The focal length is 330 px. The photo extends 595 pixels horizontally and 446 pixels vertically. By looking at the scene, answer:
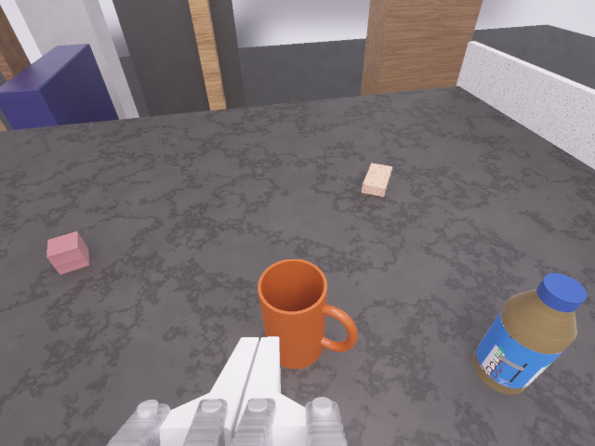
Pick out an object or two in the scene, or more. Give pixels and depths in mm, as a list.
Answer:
- box (376, 179): 606 mm
- mug (304, 325): 314 mm
- bottle (529, 334): 284 mm
- cube (68, 253): 465 mm

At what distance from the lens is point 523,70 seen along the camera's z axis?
775mm

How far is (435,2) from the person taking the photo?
2.024m

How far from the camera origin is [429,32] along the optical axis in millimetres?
2130

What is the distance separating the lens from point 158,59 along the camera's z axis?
1.394 m

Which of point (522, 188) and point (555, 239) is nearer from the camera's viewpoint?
point (555, 239)

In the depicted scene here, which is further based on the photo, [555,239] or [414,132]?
[414,132]

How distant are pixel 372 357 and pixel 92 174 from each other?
63.9 centimetres

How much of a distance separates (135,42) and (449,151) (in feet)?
4.251

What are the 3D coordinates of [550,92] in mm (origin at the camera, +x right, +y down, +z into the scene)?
(545, -281, 717)

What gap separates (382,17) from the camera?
2087 mm

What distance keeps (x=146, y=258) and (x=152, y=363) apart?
0.569 feet

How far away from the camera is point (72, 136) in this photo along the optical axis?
814 millimetres

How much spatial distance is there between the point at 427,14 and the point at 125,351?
242.1 centimetres

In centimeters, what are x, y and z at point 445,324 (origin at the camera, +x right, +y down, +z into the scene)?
(18.0, 12.3, 40.4)

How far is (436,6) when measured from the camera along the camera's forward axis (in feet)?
6.687

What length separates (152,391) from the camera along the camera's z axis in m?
0.353
